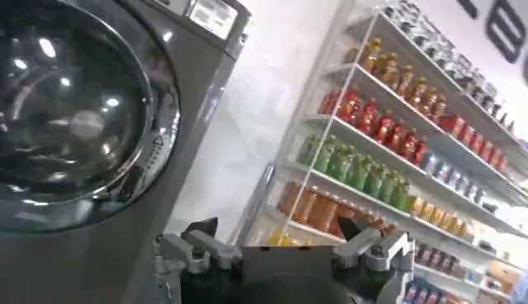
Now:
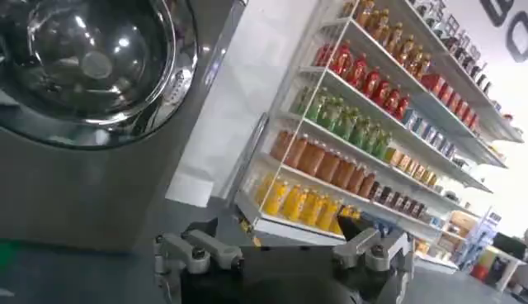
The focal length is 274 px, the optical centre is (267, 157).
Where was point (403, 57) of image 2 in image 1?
[416, 99]
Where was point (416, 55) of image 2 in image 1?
[429, 97]
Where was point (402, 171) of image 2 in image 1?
[425, 221]
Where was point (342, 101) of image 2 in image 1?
[353, 148]
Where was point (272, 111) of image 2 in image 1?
[278, 161]
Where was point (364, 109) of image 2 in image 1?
[377, 156]
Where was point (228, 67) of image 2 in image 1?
[227, 116]
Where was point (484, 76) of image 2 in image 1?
[506, 114]
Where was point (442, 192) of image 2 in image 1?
[474, 242]
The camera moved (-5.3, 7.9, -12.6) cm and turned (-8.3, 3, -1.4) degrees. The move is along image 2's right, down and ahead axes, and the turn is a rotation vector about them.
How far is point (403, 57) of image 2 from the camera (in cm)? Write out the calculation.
Match in image 1: (416, 99)
Lens distortion: small
With the camera's turn undone = (416, 99) rotated by (8.3, -3, 1.4) degrees = (405, 62)
Shift in y = 62 - 57 = 5 px, too small to triangulate
Depth by eye ≈ 170.6 cm
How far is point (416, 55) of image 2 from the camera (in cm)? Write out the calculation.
Match in image 1: (429, 97)
Lens distortion: small
With the camera's turn undone = (429, 97) rotated by (8.3, -3, 1.4) degrees = (418, 60)
Shift in y = 60 - 55 = 5 px, too small to triangulate
Depth by eye ≈ 175.0 cm
